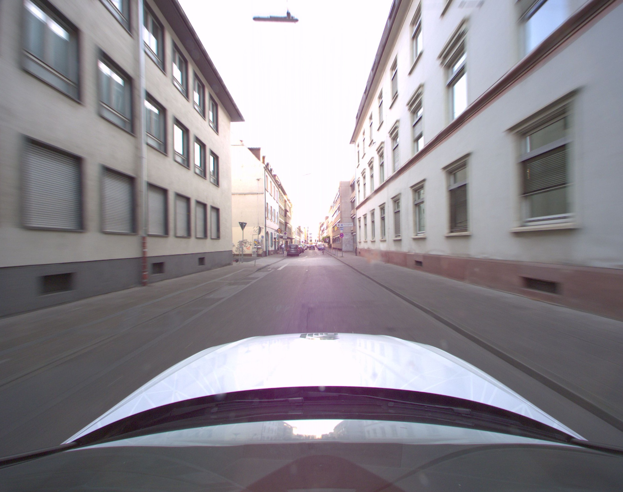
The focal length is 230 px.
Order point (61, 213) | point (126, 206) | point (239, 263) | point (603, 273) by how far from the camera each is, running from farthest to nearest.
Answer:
point (239, 263) > point (126, 206) > point (61, 213) > point (603, 273)

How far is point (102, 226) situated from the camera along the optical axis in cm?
694

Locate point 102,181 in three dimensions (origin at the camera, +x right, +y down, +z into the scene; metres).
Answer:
(-6.39, -1.88, 7.00)

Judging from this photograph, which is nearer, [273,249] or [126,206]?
[126,206]

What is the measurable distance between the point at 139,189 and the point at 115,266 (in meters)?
2.87

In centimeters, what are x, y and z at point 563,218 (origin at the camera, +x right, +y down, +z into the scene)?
(537, -56, 506)

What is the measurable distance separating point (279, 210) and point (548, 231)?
4077 cm

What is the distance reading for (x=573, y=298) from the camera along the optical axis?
468cm

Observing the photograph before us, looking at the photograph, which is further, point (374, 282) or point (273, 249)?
point (273, 249)

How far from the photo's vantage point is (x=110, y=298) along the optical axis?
6637mm

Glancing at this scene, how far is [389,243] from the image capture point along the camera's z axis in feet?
53.2

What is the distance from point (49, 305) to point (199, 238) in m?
7.56

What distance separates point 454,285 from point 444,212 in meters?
3.20

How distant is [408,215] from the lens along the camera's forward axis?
12.8 metres

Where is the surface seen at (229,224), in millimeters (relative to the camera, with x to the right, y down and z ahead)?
(-6449, -1444, 17337)

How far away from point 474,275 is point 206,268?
13.0 m

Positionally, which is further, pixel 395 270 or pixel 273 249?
pixel 273 249

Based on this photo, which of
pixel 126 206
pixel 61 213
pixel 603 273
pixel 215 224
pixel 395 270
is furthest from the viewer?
pixel 215 224

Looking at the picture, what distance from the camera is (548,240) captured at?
17.2 feet

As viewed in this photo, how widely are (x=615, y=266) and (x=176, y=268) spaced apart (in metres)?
13.4

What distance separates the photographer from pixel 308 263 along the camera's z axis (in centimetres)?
1965

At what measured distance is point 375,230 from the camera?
1980 cm

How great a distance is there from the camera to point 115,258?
7.38 meters
